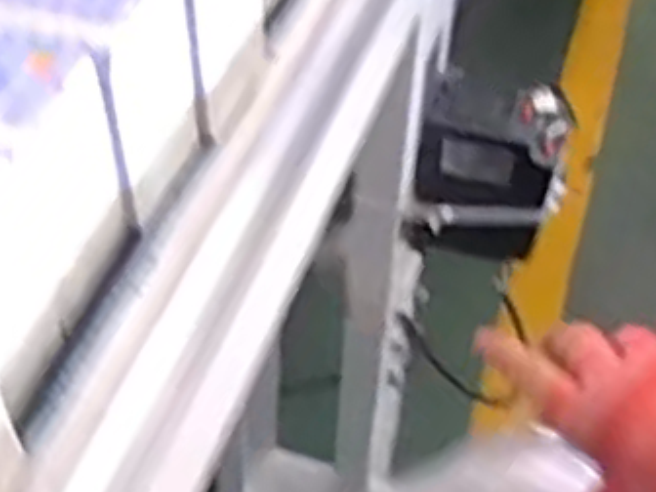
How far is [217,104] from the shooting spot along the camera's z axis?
51.0 cm

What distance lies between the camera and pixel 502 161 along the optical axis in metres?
0.86

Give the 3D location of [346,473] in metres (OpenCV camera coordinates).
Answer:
(0.018, 0.220, 1.142)

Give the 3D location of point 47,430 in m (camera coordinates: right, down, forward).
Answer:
(-0.098, 0.065, 0.410)

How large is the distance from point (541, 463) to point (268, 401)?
2.497ft

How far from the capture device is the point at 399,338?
1014 mm

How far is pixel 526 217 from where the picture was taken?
2.897 ft

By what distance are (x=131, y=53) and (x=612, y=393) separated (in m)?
0.23

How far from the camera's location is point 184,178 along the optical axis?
0.51m

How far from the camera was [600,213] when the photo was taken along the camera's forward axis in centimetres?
176.2

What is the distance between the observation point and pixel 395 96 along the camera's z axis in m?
0.84

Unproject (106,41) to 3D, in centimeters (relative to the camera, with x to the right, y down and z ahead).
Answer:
(-7.8, -7.1, 42.1)

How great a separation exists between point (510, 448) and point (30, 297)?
10.07 inches

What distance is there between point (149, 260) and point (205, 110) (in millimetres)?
70

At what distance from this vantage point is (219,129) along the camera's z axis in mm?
515

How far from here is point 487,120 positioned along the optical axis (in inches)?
33.89

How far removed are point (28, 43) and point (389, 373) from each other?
0.68m
